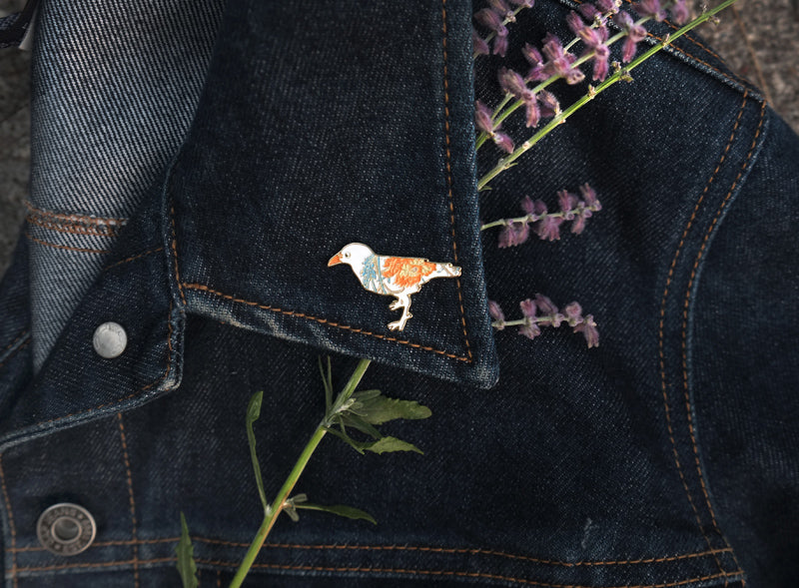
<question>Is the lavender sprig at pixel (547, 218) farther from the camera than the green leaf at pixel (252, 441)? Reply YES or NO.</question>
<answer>YES</answer>
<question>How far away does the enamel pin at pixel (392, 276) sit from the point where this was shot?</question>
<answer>Estimated at 10.0in.</answer>
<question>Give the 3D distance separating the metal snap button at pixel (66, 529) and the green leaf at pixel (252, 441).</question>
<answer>Around 4.2in, point to point.</answer>
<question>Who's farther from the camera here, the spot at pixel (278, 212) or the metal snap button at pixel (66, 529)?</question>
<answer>That's the metal snap button at pixel (66, 529).</answer>
